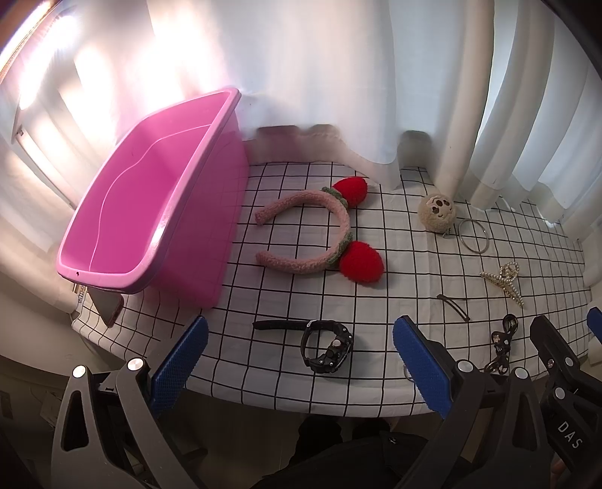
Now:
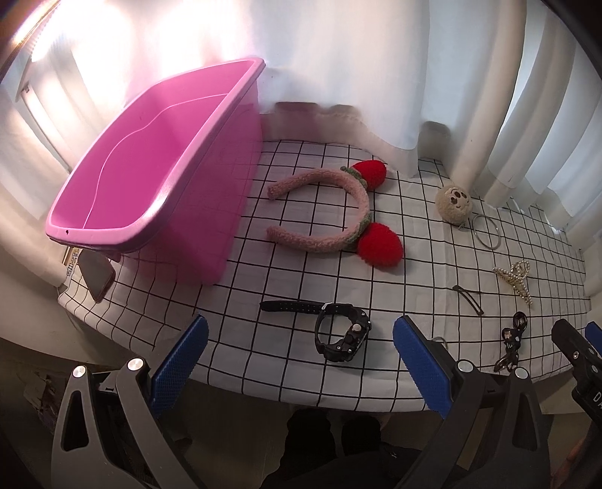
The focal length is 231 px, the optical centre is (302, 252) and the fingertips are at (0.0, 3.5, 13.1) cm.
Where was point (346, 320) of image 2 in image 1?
[331, 335]
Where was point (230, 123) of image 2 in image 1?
[214, 154]
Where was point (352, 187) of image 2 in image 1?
[334, 207]
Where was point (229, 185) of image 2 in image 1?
[219, 213]
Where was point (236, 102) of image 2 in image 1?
[218, 133]
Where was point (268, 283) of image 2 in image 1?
[260, 304]
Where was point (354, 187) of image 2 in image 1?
[335, 207]
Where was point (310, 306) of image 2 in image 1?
[298, 323]
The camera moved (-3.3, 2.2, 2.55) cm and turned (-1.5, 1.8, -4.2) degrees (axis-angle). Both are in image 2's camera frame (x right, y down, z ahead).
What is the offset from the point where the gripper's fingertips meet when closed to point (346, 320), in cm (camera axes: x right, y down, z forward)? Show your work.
Match in image 1: (331, 335)
Lens distortion: small
Corrected for the turn = (331, 335) rotated by (1.5, -1.8, 4.2) degrees = (318, 330)
Disparity in x = 318 − 346 = -28 px
Pixels from centre = 318 − 302 = 16 px
Depth = (focal length × move right − pixels from centre × move ahead) ÷ disparity = (231 × (-3.3) − 16 × 2.55) ÷ (-28) = (-762.3 − 40.8) ÷ (-28) = -803.1 ÷ (-28) = 28.7 cm
Right of the camera ≈ 5.7 cm
Down from the camera ≈ 8.9 cm
Offset = (right, down, depth) − fingertips = (5.7, 8.9, 28.7) − (0.0, 3.5, 13.1) = (5.7, 5.4, 15.6) cm
Would the fingertips close on that exact spot? no
